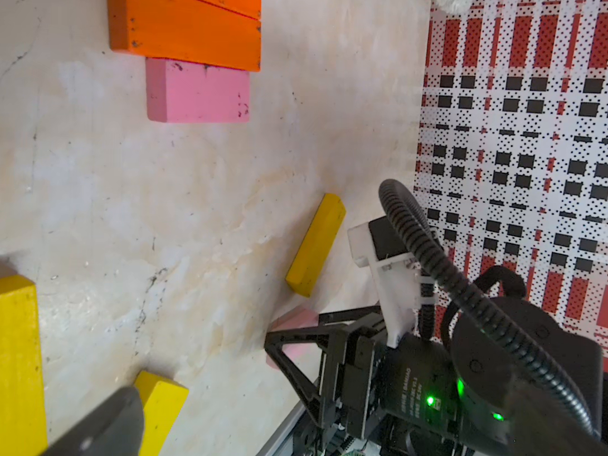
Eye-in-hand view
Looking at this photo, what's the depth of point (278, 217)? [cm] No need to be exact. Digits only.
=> 31
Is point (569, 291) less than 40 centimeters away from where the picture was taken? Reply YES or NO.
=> NO
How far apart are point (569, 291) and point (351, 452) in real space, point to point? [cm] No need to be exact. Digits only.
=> 41
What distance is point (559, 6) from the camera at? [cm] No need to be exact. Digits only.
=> 49
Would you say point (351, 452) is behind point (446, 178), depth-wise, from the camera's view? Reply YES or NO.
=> NO
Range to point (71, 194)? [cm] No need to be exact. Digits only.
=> 17
